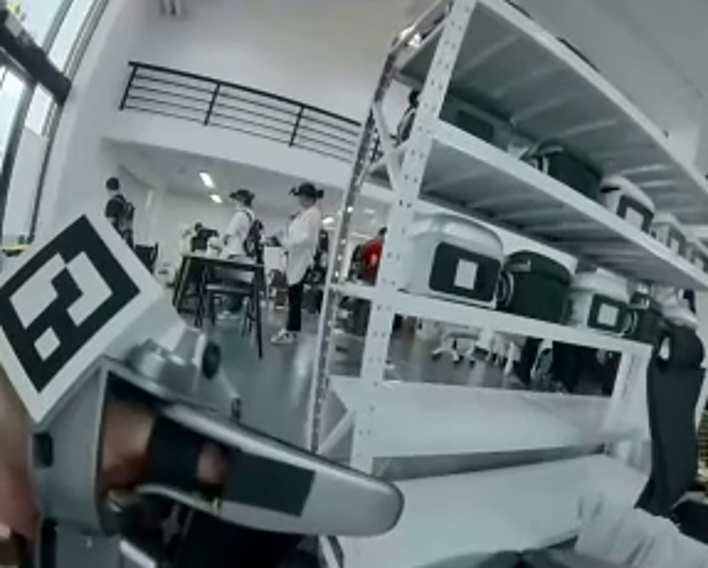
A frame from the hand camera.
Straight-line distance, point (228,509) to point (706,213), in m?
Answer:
2.33 meters
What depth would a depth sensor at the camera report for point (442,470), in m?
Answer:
1.69 meters
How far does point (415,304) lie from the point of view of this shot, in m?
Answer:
0.90 meters
